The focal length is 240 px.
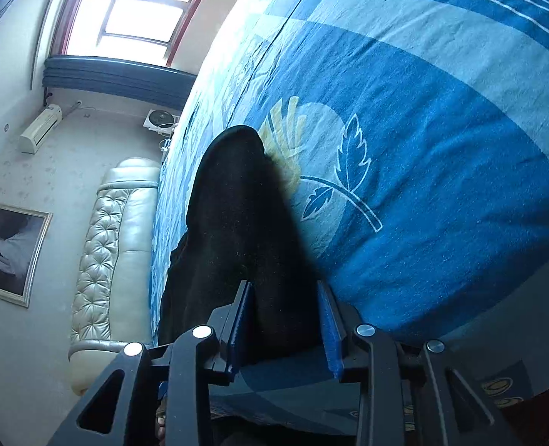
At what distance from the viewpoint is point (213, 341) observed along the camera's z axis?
73 millimetres

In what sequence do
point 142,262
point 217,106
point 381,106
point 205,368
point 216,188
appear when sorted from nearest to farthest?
point 205,368
point 381,106
point 216,188
point 217,106
point 142,262

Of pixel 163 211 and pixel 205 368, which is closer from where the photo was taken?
pixel 205 368

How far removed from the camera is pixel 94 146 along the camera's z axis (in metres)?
2.003

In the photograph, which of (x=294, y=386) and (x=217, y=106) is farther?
(x=217, y=106)

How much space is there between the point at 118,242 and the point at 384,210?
165.9 cm

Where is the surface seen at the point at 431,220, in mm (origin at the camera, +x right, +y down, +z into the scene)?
(53, -1, 68)

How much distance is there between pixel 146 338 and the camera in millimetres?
1015

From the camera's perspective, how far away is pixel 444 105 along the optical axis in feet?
0.207

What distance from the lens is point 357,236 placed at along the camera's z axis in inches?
3.79

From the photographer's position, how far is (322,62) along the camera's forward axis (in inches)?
5.29

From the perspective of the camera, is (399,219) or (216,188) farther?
(216,188)

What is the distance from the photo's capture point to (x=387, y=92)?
0.087m

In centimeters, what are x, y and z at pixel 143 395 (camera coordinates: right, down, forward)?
(-4.1, 5.2, 4.9)

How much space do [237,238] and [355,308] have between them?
81 millimetres

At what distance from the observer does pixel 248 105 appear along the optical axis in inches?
9.65

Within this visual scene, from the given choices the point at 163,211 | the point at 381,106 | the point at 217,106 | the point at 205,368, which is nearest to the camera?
the point at 205,368

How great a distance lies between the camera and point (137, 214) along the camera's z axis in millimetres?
1487

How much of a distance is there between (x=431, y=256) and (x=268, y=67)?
242mm

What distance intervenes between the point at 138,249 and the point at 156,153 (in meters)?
1.512

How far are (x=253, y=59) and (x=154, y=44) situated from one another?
124.35 inches

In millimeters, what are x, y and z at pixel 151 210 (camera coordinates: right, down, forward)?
(-899, -93, 1551)

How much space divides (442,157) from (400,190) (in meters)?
0.022
